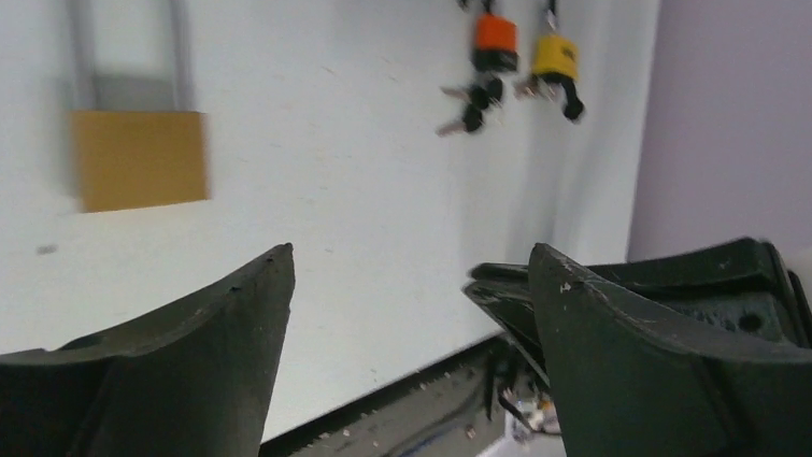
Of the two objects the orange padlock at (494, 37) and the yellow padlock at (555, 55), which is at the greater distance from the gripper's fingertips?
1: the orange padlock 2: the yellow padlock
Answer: 2
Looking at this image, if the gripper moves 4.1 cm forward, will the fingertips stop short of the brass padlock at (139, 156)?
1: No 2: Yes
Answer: 2
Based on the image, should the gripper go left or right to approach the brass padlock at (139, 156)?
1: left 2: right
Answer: 1
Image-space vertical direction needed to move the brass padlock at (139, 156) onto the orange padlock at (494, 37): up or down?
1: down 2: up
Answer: 2
